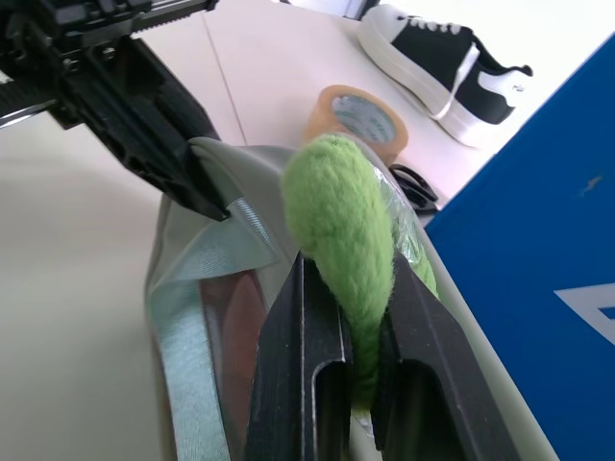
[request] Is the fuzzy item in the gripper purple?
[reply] No, it's green.
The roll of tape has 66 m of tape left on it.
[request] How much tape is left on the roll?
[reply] 66 m
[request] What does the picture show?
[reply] A dark gripper holds a fuzzy green item over a grey pouch while another gripper grasps the pouch's edge, with a tape roll, a black-and-white sneaker and a blue object nearby.
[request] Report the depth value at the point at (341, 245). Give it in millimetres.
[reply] 64
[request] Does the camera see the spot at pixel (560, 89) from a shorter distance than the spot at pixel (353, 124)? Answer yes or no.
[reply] Yes.
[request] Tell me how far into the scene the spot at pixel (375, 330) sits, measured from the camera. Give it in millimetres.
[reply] 63
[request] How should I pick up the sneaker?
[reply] Grip it by the heel or the sides, keeping clear of the loose laces.
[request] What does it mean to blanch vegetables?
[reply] Boil briefly, then chill in ice water.
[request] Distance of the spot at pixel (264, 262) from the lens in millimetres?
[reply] 135
